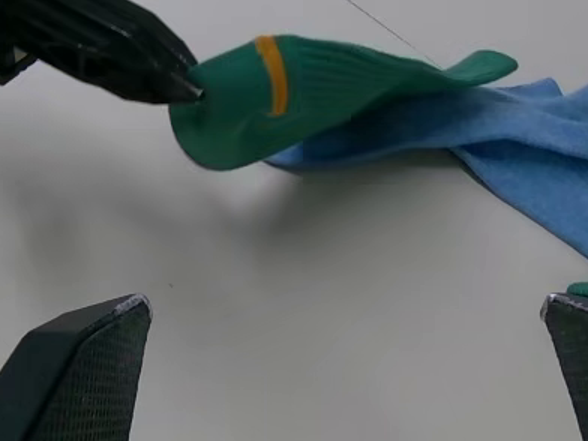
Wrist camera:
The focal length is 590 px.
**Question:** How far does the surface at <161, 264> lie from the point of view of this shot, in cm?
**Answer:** 25.6

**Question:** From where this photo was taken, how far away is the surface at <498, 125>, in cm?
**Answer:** 30.3

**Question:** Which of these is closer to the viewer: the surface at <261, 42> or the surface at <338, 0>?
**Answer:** surface at <261, 42>

